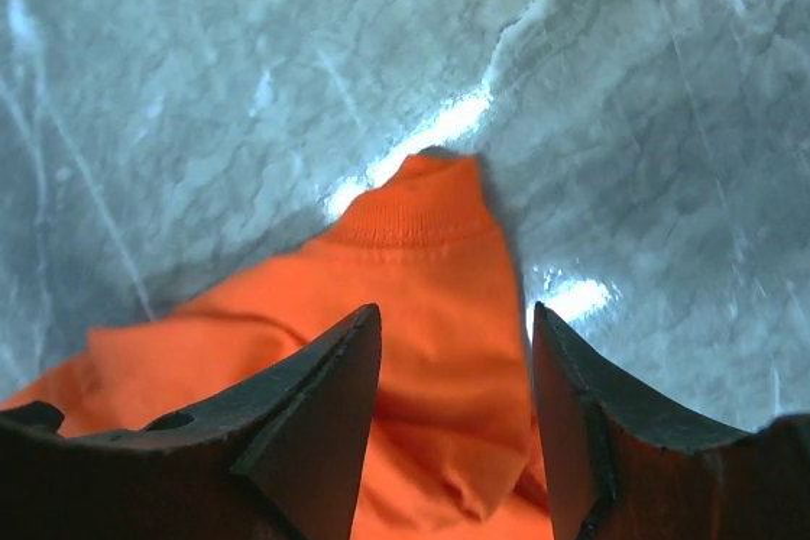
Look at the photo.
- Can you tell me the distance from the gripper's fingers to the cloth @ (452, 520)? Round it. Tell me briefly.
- 7 cm, roughly.
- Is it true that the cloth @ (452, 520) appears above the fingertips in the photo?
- No.
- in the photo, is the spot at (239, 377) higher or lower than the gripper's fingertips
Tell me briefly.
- The spot at (239, 377) is lower in the photo.
